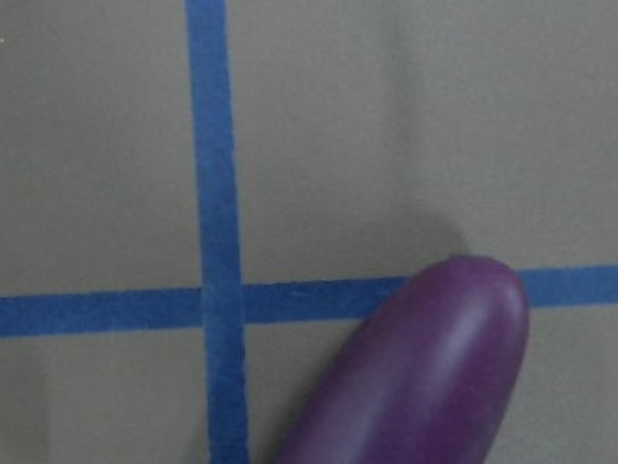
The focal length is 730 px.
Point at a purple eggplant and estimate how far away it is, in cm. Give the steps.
Position in the image: (404, 425)
Edge pixels: (319, 376), (489, 449)
Span in pixels = sqrt((489 - 319)^2 + (449 - 376)^2) = 185 px
Real span ≈ 3.9 cm
Depth = focal length * real span / span in pixels = 730 * 3.9 / 185 = 15.4 cm
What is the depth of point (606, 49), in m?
0.189
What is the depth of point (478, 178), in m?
0.186
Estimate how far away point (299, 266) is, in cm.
18.4
